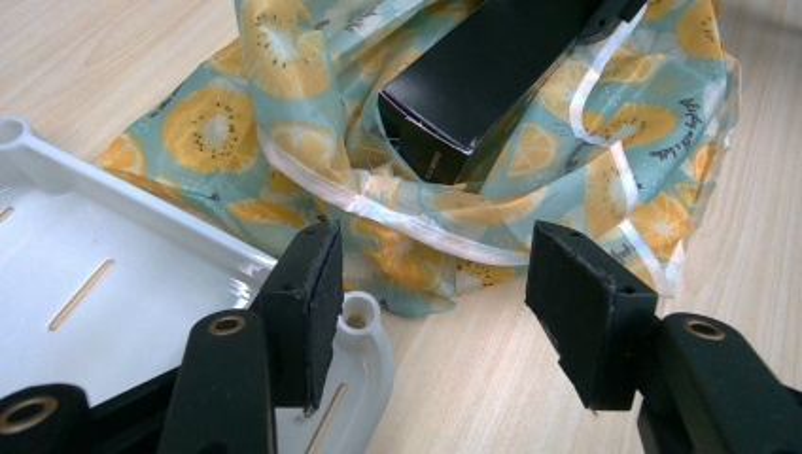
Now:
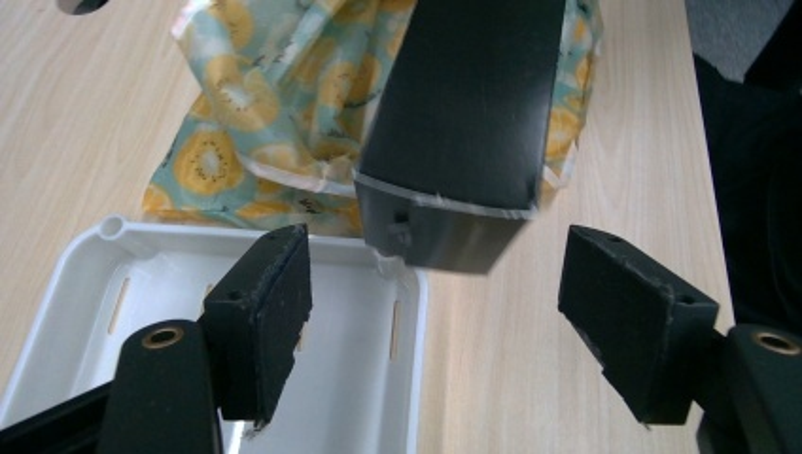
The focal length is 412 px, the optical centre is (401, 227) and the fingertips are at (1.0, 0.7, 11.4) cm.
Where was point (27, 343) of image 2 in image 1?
out of view
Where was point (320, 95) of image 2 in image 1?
[378, 85]
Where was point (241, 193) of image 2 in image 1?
[243, 184]
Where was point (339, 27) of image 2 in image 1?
[425, 19]
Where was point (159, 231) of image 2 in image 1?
[79, 170]
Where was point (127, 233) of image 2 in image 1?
[25, 149]
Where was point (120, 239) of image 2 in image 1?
[12, 152]
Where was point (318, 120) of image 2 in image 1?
[365, 112]
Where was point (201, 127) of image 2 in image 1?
[219, 82]
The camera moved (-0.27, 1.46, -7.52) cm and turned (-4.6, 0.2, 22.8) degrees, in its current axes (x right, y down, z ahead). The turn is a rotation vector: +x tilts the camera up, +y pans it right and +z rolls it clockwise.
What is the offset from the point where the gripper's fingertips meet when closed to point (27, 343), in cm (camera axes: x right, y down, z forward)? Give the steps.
Same point in image 1: out of view, so can't triangulate
Depth ~ 21.8 cm
Right of the camera ~ -20.0 cm
Down from the camera ~ 6.2 cm
From the fingertips = (right, down, depth) - fingertips = (-20.0, 6.2, 21.8) - (1.0, 0.7, 11.4) = (-21.0, 5.5, 10.4) cm
Would the fingertips close on that exact spot? no
